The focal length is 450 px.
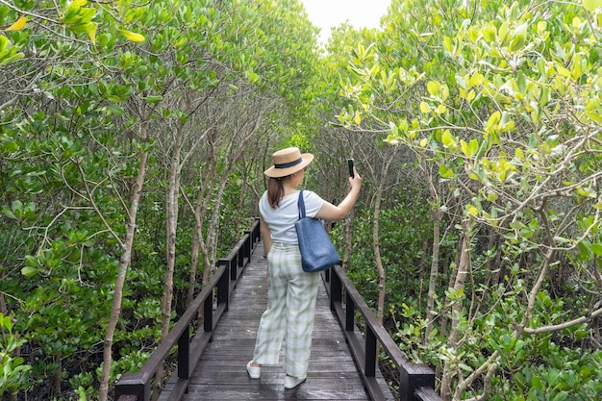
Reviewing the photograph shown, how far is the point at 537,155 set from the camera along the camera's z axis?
2.27 meters

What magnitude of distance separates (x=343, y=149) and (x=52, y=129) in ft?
28.5

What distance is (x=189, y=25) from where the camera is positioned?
14.9 feet

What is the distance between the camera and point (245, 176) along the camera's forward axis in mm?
13656

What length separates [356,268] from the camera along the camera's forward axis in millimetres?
12695

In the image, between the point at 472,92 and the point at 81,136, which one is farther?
the point at 81,136

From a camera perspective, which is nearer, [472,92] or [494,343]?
[472,92]

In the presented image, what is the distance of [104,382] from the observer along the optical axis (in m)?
5.02

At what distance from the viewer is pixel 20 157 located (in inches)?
150

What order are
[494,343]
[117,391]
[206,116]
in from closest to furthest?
[117,391] < [494,343] < [206,116]

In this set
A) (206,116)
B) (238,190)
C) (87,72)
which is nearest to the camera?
(87,72)

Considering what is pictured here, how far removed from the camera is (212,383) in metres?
4.20

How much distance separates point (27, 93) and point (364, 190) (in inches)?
556

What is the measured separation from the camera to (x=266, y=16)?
8383 mm

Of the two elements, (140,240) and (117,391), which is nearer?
(117,391)

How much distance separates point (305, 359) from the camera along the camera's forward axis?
148 inches

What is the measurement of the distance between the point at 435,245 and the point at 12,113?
19.8ft

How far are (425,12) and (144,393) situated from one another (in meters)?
5.84

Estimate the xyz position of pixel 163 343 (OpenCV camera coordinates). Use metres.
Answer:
(-0.94, 0.98, 3.10)

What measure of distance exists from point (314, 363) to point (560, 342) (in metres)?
7.42

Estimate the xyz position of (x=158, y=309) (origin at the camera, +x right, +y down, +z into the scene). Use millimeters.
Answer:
(-2589, 1970, 8188)

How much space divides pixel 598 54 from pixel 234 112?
796 cm

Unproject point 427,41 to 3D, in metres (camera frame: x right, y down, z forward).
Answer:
(1.61, -2.03, 5.77)
